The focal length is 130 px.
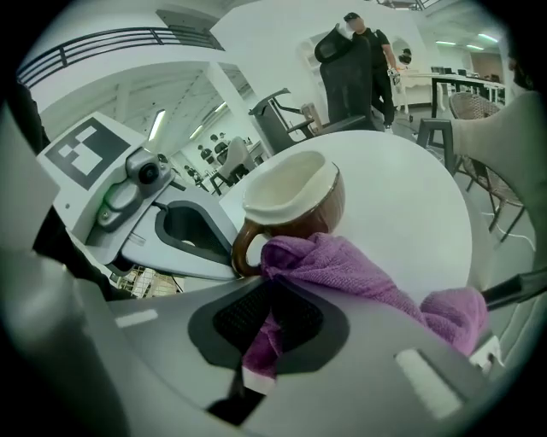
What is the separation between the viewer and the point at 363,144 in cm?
22.2

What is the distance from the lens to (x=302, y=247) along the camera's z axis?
0.359ft

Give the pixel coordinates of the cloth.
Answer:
[343, 265]

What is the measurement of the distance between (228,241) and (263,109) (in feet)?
7.189

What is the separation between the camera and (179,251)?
90 millimetres

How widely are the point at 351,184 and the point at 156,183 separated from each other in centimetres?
24.8

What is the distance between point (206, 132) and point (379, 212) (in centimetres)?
491.5

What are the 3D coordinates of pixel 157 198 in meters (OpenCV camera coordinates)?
(-0.108, -0.014, 0.097)

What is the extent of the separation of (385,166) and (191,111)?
480.0cm

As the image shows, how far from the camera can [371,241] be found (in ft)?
0.368

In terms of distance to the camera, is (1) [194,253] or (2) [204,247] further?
(2) [204,247]

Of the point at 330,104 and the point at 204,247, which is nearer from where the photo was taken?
the point at 204,247

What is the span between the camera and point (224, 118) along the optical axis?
3394 mm

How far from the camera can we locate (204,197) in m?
0.133

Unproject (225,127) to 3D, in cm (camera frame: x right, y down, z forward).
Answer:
(-154.9, -279.4, 360.1)

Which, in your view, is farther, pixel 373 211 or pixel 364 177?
pixel 364 177

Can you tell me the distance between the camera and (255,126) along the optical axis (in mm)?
2219

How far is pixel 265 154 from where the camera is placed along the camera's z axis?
2699mm

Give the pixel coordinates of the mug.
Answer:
(291, 201)
